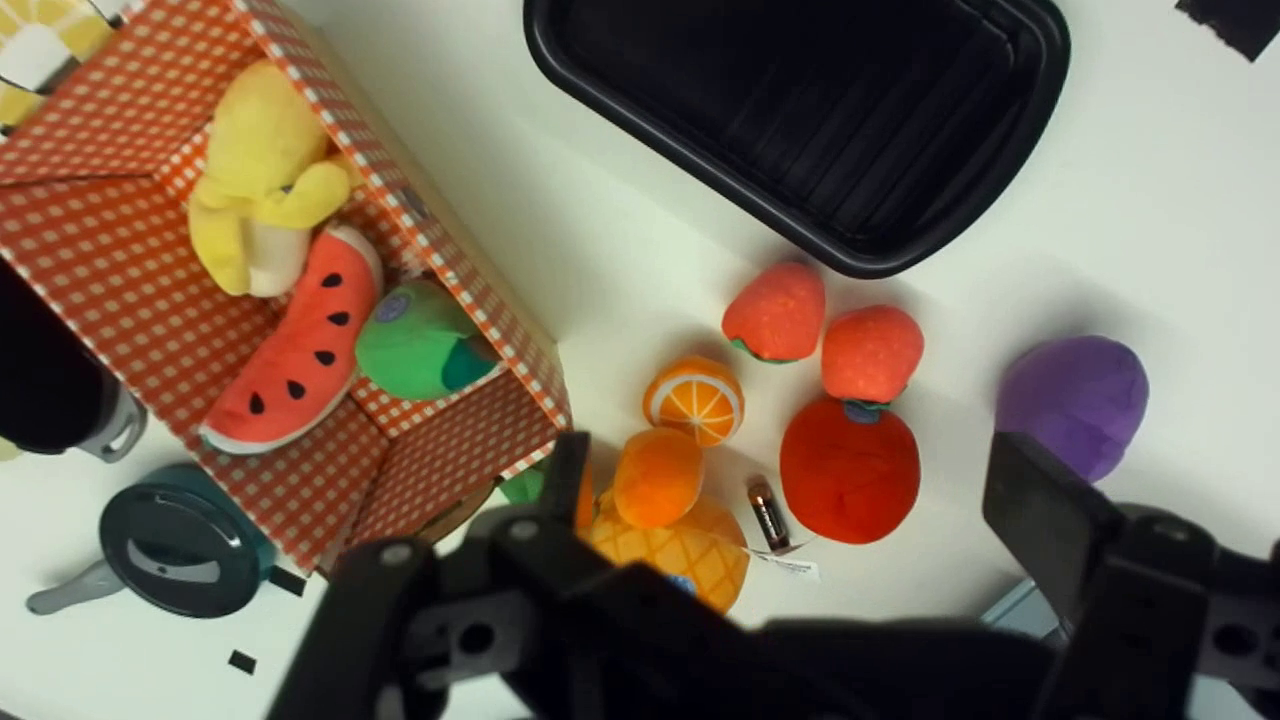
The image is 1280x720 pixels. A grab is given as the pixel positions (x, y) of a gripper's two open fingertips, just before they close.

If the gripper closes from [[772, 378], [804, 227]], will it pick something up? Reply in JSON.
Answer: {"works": true}

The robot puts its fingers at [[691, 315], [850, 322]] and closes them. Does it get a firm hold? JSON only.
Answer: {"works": false, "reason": "blocked"}

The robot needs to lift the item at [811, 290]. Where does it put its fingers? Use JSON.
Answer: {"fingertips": [[703, 320], [843, 289]]}

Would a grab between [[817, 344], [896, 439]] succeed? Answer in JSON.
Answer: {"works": false, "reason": "finger_hits_object"}

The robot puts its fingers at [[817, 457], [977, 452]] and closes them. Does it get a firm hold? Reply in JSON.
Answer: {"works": false, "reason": "finger_hits_object"}

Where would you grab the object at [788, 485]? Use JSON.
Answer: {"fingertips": [[769, 479], [916, 424]]}

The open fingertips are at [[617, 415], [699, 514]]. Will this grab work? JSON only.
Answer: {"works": true}

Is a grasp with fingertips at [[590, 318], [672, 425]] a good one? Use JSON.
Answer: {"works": false, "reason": "finger_hits_object"}

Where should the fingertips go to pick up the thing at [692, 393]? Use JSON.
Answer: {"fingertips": [[638, 415], [710, 493]]}

